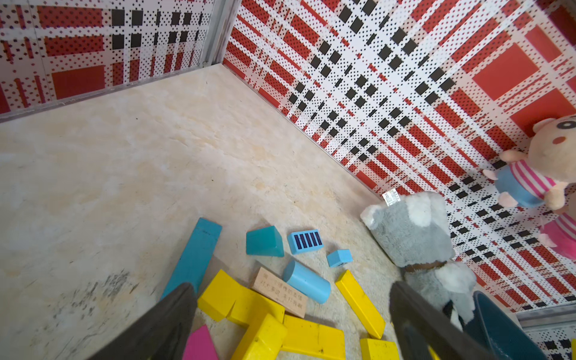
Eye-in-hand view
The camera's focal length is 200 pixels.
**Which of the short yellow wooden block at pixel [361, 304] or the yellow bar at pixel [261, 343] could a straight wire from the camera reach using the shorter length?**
The yellow bar.

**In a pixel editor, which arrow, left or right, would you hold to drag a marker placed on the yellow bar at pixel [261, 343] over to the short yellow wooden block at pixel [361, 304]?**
Right.

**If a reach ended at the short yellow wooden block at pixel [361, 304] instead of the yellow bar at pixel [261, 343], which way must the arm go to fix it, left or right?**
Left.

